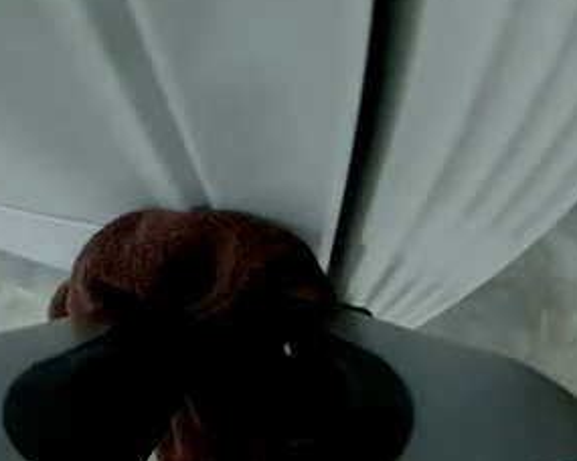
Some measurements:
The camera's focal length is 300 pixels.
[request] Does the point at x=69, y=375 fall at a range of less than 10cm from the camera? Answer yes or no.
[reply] yes
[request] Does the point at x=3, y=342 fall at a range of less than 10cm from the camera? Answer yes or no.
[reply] yes
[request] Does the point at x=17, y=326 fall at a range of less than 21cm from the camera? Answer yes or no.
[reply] no
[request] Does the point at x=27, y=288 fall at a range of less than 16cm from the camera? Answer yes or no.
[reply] no
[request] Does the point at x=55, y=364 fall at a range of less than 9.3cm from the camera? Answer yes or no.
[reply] yes
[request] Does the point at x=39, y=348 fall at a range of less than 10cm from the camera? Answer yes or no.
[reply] yes
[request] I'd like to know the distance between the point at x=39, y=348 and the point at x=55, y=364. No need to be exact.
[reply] 1cm
